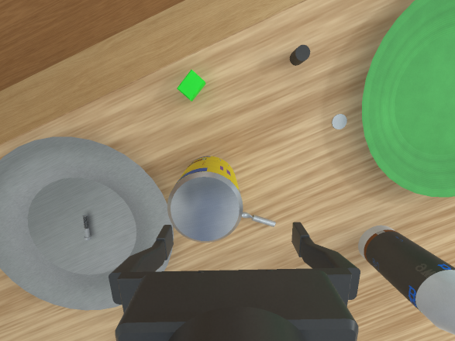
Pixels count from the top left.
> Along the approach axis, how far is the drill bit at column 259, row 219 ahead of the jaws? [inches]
5.9
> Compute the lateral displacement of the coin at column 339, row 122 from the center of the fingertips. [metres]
0.147 to the right
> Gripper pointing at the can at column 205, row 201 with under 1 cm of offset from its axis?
Nope
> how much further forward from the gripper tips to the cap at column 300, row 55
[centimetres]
14.4
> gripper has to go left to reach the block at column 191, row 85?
Yep
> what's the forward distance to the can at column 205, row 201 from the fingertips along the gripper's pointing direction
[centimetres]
4.9
